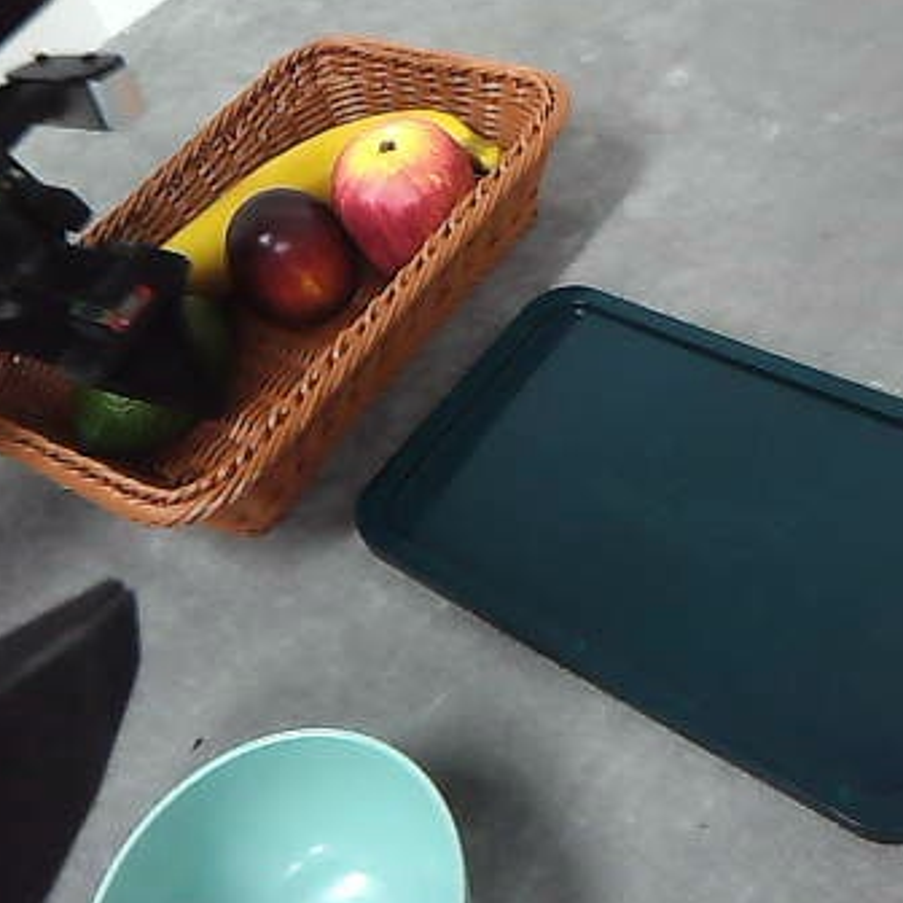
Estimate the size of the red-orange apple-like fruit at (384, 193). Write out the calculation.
True span ≈ 7.0 cm
Edge pixels: (350, 234), (443, 126)
Span in pixels = √((443 − 350)² + (234 − 126)²) = 143 px
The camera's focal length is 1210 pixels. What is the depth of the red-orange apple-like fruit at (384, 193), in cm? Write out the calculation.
Distance from the camera = focal length × true span / span in pixels = 1210 × 7.0 / 143 = 59.2 cm
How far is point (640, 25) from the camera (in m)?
0.76
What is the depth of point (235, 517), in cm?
51.0
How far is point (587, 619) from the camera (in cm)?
46.7
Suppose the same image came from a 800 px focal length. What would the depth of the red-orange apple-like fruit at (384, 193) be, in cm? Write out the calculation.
Distance from the camera = focal length × true span / span in pixels = 800 × 7.0 / 143 = 39.2 cm
